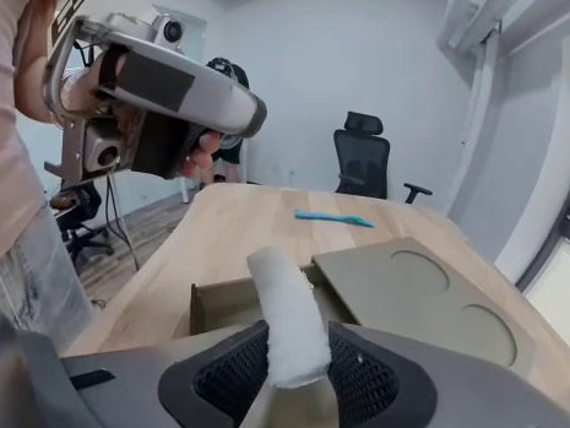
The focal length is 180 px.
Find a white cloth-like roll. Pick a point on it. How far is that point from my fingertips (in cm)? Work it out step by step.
Where the fingertips would meet: at (285, 320), depth ≈ 10.7 cm
White cloth-like roll: at (283, 303), depth ≈ 10.6 cm
Forward = object depth − fingertip depth = 10.6 − 10.7 = -0.1 cm
Right of the fingertips ≈ -0.1 cm
Down from the fingertips ≈ -1.1 cm
Total distance = √(forward² + right² + down²) = √((-0.1)² + (-0.1)² + (-1.1)²) = 1.1 cm
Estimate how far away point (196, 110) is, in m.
0.074
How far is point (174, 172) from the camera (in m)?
0.127
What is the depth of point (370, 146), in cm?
137.8
